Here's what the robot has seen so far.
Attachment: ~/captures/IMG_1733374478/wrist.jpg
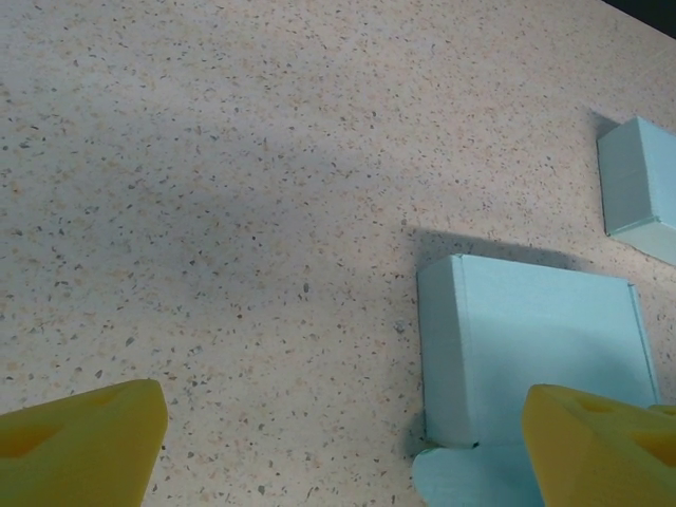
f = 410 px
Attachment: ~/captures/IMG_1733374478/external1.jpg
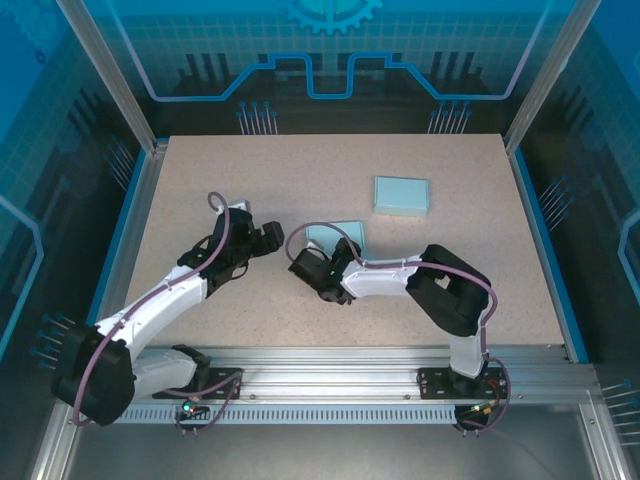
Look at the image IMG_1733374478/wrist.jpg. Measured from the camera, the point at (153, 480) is 185 mm away.
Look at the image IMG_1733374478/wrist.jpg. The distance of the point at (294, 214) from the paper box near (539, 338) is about 163 mm.
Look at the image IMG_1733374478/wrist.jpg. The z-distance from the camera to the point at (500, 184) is 325 mm.
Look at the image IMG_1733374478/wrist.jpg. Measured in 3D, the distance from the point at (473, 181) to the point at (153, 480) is 278 mm.
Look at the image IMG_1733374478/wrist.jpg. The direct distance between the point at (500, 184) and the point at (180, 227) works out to 241 mm.
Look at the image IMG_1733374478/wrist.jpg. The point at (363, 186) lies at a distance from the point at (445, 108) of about 111 mm.
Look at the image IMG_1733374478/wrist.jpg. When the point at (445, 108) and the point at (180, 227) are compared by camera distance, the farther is the point at (445, 108).
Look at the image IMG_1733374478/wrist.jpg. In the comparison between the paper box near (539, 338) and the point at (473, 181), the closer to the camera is the paper box near (539, 338).
